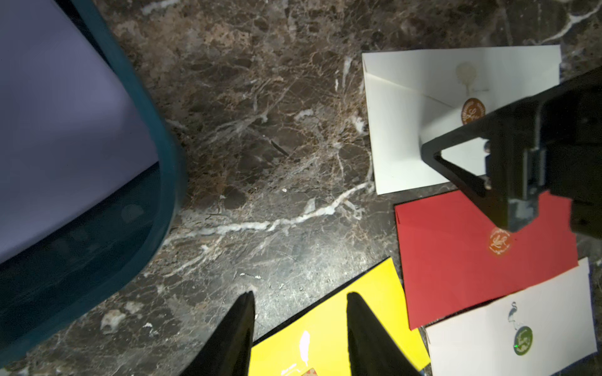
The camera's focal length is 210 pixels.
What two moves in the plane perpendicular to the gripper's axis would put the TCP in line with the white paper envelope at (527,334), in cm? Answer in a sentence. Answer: Aligning the claw with the white paper envelope at (527,334) in the end effector's frame takes 25.2cm right and 15.3cm down.
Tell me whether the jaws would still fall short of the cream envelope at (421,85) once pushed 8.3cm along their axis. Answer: yes
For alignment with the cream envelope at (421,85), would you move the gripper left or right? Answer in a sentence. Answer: From the hand's current position, the cream envelope at (421,85) is to the right.
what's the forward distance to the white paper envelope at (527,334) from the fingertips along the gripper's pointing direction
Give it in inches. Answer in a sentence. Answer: Along where the gripper points, the separation between its tips and the white paper envelope at (527,334) is 2.8in.
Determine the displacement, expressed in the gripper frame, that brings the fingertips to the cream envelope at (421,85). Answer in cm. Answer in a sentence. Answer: Measured from the fingertips in gripper coordinates, the cream envelope at (421,85) lies 11.1cm right, 7.6cm up and 14.0cm forward.
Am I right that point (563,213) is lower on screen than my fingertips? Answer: No.
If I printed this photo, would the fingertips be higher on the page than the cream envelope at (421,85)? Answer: No.
